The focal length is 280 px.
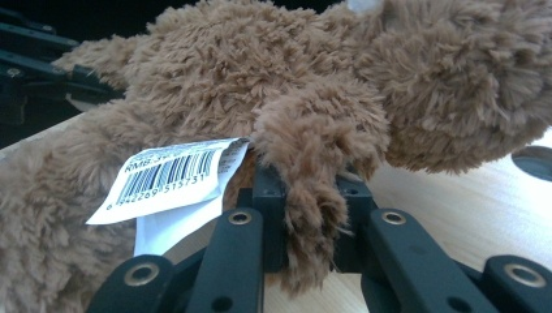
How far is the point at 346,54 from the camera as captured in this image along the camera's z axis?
159 mm

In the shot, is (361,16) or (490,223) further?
(490,223)

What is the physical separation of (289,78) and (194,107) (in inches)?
2.21

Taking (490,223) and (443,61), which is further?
(490,223)

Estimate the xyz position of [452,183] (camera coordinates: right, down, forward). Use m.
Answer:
(0.159, 0.024, 0.252)

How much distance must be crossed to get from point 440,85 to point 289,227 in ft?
0.33

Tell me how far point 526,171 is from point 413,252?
0.28 m

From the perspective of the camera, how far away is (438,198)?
0.796 feet

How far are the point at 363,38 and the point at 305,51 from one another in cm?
3.3

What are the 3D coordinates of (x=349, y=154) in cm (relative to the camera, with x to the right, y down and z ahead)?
(2.6, -0.1, 10.1)

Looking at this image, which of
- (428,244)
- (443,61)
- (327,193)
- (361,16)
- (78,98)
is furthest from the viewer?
(78,98)

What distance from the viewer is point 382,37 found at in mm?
144

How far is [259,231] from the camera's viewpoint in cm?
6.7

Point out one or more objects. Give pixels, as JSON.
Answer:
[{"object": "white paper tag", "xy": [165, 176]}]

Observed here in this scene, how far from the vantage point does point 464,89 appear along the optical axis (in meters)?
0.12

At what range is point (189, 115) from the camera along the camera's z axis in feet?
0.52

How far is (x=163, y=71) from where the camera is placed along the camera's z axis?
16.8 cm

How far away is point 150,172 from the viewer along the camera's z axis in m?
0.12
